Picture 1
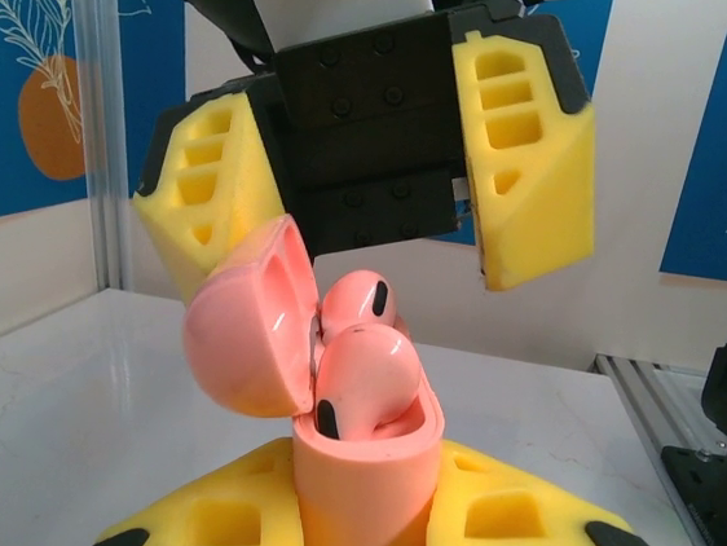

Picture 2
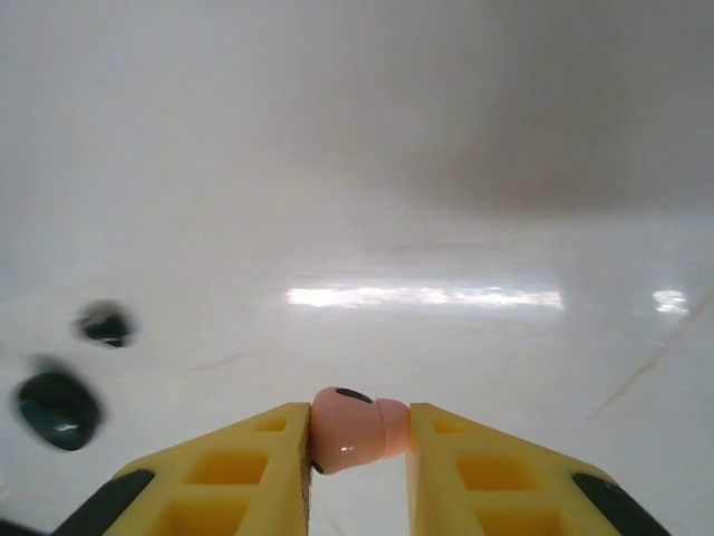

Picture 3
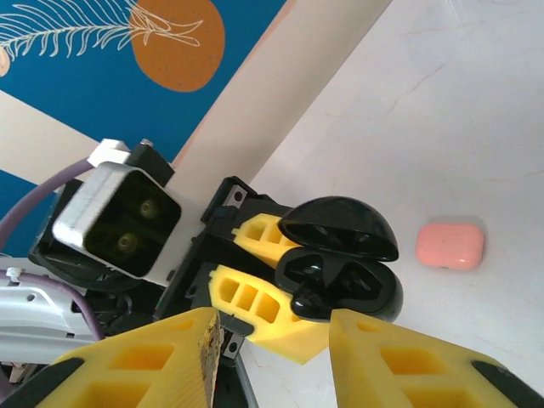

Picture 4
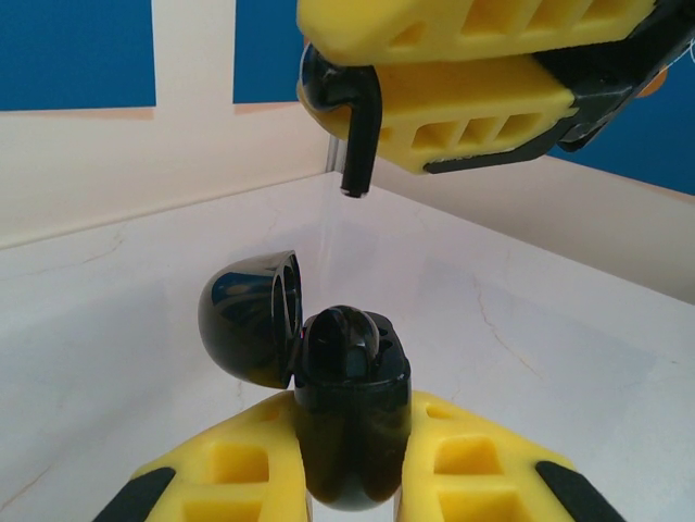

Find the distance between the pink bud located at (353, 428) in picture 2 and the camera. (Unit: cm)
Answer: 8.1 cm
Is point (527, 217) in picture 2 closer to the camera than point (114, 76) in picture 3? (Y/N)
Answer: Y
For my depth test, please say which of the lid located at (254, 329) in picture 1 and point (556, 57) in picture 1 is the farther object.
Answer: point (556, 57) in picture 1
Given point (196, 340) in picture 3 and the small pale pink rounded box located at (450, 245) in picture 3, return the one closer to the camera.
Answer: point (196, 340) in picture 3
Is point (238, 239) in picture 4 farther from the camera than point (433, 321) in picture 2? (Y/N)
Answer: Y
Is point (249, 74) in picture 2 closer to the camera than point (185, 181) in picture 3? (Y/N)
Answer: Y
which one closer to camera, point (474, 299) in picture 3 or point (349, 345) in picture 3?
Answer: point (349, 345) in picture 3
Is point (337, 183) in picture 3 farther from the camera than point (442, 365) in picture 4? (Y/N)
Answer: Y
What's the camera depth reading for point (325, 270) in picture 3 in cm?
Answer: 12.4 cm
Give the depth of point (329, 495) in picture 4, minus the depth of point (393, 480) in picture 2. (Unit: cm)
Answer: -11.8 cm
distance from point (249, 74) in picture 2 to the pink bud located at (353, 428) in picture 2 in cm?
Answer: 9.9 cm
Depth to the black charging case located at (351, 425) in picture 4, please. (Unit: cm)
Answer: 6.6 cm
